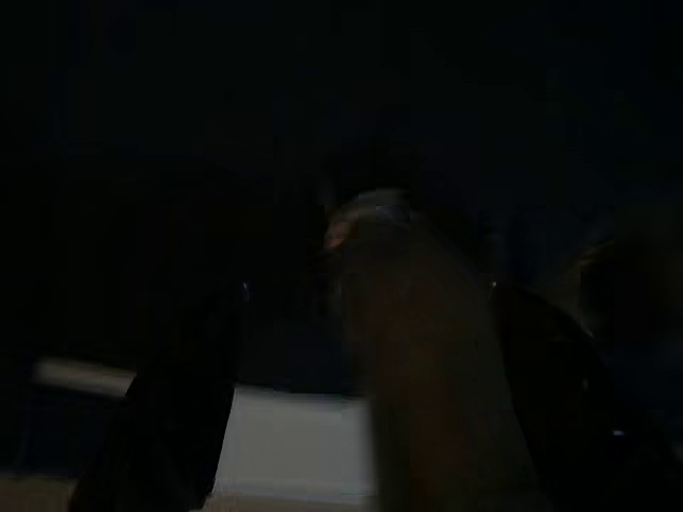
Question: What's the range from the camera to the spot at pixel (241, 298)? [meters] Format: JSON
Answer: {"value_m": 0.103}

